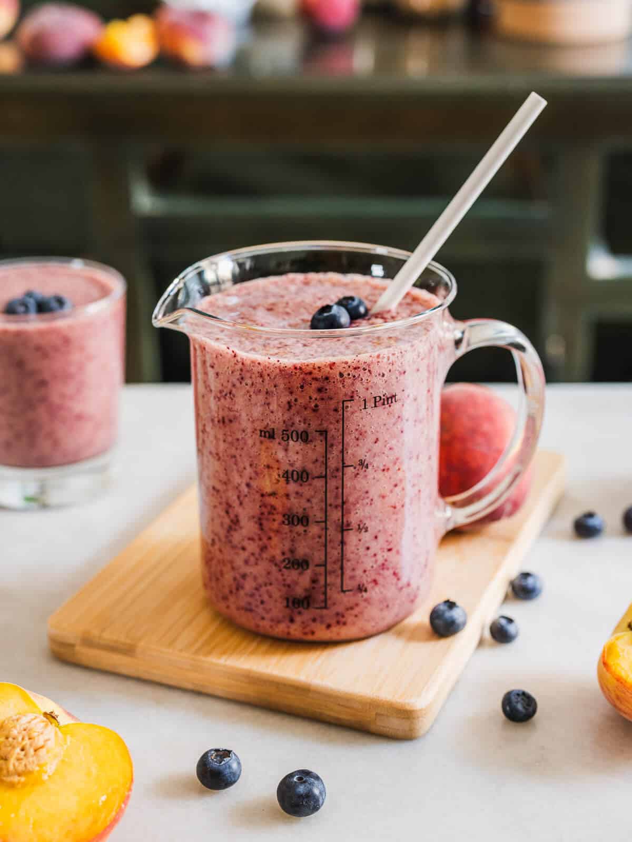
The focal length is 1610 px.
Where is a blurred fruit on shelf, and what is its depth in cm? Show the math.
Pixel: (196, 37)
Edge pixels: (156, 25), (234, 49)
Size in pixels = √((234 - 156)² + (49 - 25)²) = 82 px
Actual size ≈ 6.9 cm
Depth = focal length · actual size / size in pixels = 1610 · 6.9 / 82 = 135.5 cm
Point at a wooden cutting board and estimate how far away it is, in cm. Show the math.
Pixel: (293, 674)
Edge pixels: (52, 641), (495, 611)
Size in pixels = √((495 - 52)² + (641 - 611)²) = 444 px
Actual size ≈ 17.8 cm
Depth = focal length · actual size / size in pixels = 1610 · 17.8 / 444 = 64.5 cm
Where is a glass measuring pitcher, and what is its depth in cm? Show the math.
Pixel: (328, 441)
Edge pixels: (322, 245), (335, 639)
Size in pixels = √((335 - 322)² + (639 - 245)²) = 394 px
Actual size ≈ 15.4 cm
Depth = focal length · actual size / size in pixels = 1610 · 15.4 / 394 = 62.9 cm
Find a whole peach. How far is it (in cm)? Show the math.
Pixel: (476, 444)
Edge pixels: (463, 383), (491, 521)
Size in pixels = √((491 - 463)² + (521 - 383)²) = 141 px
Actual size ≈ 6.3 cm
Depth = focal length · actual size / size in pixels = 1610 · 6.3 / 141 = 71.9 cm
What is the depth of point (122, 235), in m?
1.397
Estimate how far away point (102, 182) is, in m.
1.373
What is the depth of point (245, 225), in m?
1.409
